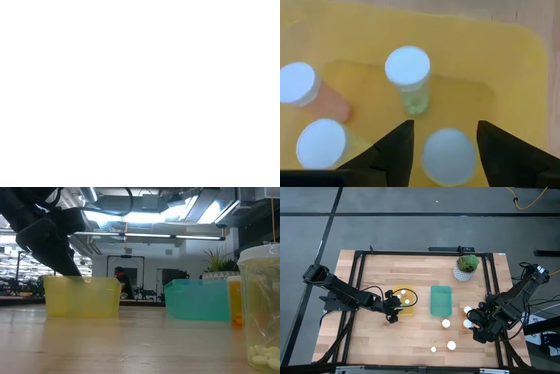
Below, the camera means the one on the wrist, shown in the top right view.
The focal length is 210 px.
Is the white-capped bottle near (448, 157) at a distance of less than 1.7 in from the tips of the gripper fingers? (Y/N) Y
